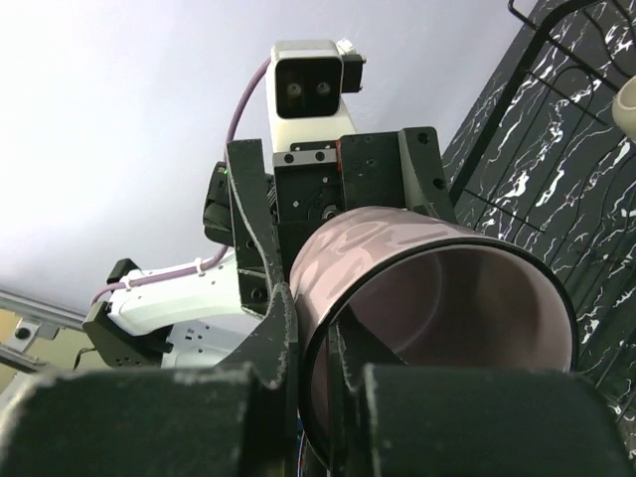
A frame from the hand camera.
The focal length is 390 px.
Query: Say the depth of the spot at pixel (611,220). I need it in inches. Roughly is fine.
Result: 16in.
Query: Say the depth of the spot at pixel (282,85). I need it in inches. Roughly is fine.
Result: 9in.
Query: Say the depth of the spot at pixel (454,134). I need it in inches. Roughly is fine.
Result: 30in.
Query: Say the depth of the spot at pixel (539,131). I need it in inches. Roughly is fine.
Result: 21in.
